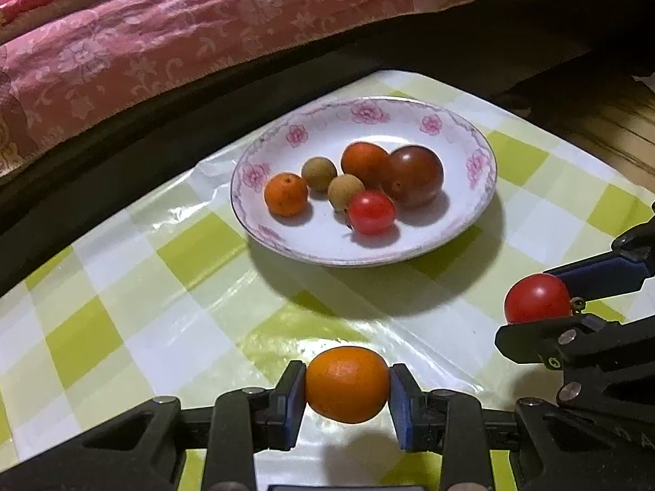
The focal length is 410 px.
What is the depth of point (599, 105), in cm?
83.4
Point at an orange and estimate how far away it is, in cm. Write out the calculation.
Location: (348, 380)
Edge pixels: (347, 346), (347, 423)
Apparent size = 423 - 346 = 77 px
Actual size ≈ 2.7 cm
Distance = focal length × actual size / apparent size = 410 × 2.7 / 77 = 14.4 cm
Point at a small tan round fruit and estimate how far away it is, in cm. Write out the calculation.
Location: (345, 187)
Edge pixels: (331, 203), (355, 177)
Apparent size = √((355 - 331)² + (203 - 177)²) = 35 px
Actual size ≈ 2.4 cm
Distance = focal length × actual size / apparent size = 410 × 2.4 / 35 = 28.1 cm
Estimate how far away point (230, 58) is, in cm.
31.1
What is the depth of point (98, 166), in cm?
28.1
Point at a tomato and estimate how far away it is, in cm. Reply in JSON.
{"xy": [540, 295], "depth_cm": 15.0}
